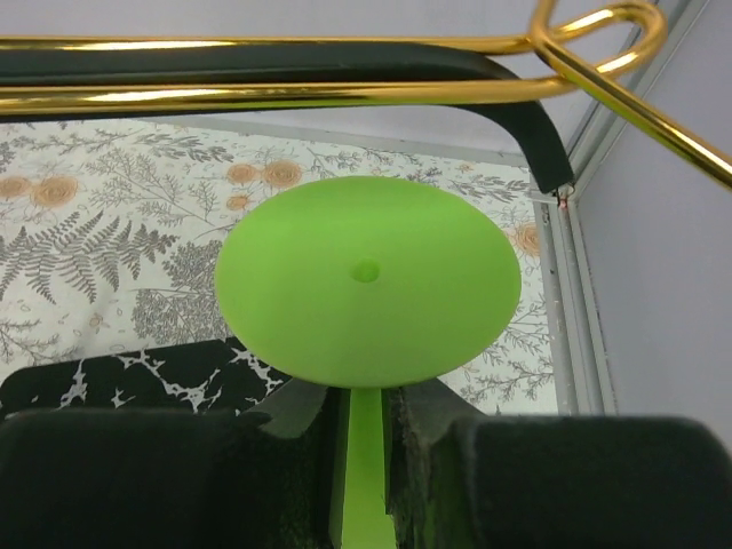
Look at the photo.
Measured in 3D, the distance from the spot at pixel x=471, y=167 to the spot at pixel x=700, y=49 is 21 centimetres.
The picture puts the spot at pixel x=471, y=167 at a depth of 48 centimetres.
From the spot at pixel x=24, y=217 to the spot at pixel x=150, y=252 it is 13 centimetres.
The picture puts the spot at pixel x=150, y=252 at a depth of 39 centimetres.
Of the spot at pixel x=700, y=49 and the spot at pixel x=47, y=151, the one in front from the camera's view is the spot at pixel x=700, y=49.
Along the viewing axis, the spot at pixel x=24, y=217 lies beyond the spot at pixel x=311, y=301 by 31 centimetres.
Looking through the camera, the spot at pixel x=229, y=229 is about 41 centimetres away.
